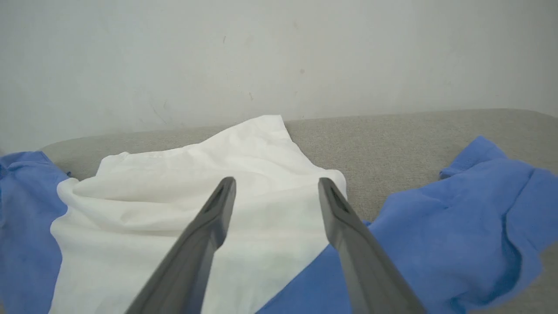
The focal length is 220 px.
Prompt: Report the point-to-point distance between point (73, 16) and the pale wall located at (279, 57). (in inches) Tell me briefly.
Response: approx 17.2 inches

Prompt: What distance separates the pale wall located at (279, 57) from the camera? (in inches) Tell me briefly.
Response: 17.7 inches or so.

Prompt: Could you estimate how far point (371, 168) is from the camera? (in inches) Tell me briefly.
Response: I'd say 10.3 inches.

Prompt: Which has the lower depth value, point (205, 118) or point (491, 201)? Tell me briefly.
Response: It looks like point (491, 201) is nearer.

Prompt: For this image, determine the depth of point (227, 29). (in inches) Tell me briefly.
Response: Looks like 16.6 inches.

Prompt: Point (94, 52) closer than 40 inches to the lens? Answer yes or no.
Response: Yes.

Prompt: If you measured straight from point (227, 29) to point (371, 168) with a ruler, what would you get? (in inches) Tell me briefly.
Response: That's roughly 14.8 inches.

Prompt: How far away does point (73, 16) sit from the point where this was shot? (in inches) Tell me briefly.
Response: Depth: 16.5 inches.

